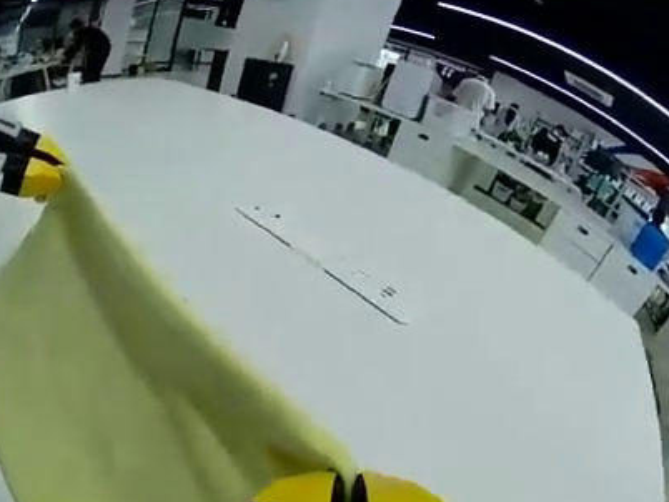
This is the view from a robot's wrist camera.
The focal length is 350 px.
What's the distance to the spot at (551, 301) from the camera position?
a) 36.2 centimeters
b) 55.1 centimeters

b)

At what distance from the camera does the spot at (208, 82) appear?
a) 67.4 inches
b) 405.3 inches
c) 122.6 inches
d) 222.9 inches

c)

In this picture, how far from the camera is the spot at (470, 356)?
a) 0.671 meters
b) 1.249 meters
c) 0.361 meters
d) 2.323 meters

c)

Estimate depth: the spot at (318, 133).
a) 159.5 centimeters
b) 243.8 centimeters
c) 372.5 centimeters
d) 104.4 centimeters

d)

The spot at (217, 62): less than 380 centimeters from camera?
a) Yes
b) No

a)

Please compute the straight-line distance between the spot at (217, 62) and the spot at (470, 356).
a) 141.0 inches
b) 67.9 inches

a)

